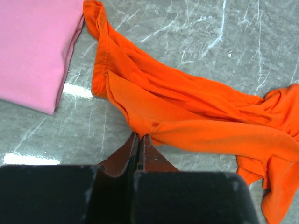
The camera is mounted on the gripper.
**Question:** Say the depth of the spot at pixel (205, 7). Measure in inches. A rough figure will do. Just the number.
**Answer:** 14

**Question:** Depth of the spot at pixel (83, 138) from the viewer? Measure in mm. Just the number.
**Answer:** 280

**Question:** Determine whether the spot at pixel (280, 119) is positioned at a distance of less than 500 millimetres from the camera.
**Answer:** Yes.

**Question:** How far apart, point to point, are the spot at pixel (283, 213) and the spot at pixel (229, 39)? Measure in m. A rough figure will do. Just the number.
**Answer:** 0.40

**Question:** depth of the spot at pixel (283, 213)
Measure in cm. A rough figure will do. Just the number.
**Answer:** 41

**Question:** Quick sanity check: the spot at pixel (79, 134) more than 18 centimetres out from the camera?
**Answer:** Yes.

